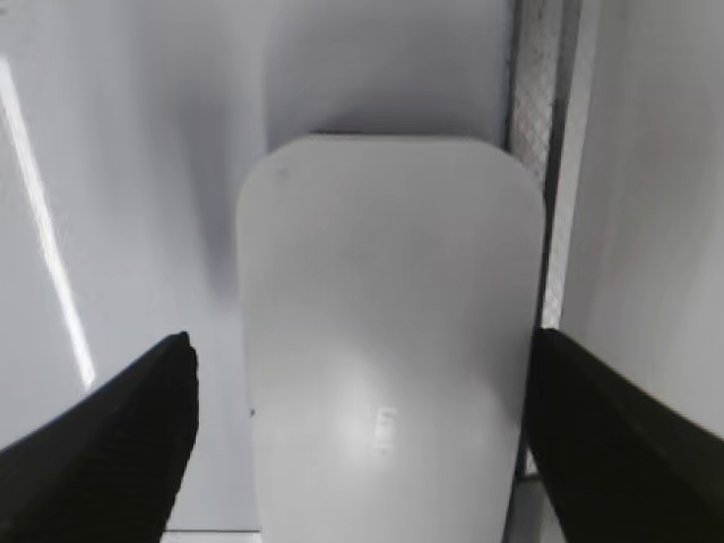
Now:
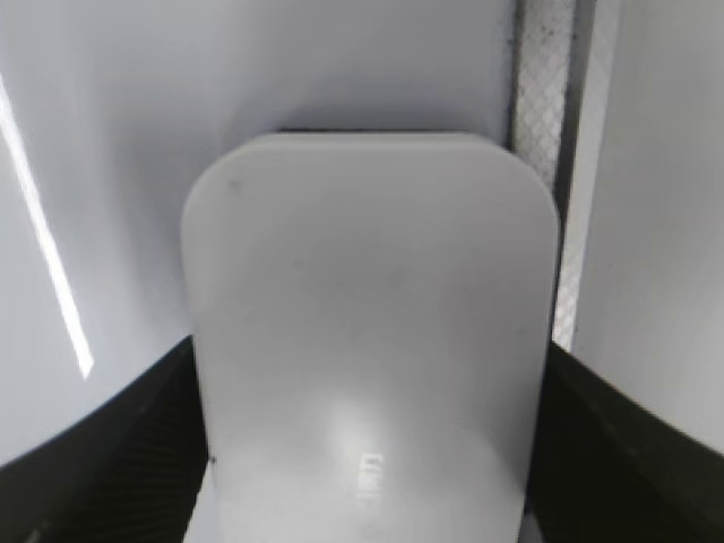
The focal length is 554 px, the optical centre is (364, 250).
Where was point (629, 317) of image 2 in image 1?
[616, 311]
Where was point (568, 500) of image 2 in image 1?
on the gripper
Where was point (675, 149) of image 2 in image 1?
[655, 160]
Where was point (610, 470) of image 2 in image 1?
on the gripper
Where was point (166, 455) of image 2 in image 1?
on the gripper
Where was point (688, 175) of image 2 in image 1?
[667, 183]
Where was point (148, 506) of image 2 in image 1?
on the gripper
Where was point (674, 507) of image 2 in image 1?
on the gripper
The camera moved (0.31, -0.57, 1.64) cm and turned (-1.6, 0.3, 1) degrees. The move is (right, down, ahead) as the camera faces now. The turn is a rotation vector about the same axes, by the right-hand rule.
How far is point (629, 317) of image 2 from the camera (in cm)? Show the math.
In image 1: (616, 311)
Lens distortion: small
Without the rotation = (616, 311) rotated by (1.6, -0.3, -1) degrees = (613, 291)
Disparity in y = 291 - 317 = -26 px
Pixels from centre = 291 - 250 = 41 px
Depth = (focal length · move down - pixels from centre · move ahead) / disparity = (554 · (-0.57) - 41 · 1.64) / (-26) = (-315.78 - 67.24) / (-26) = -383.02 / (-26) = 14.7 cm
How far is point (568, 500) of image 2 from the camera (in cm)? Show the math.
In image 1: it moves with the camera, so can't triangulate
Depth ≈ 9.0 cm
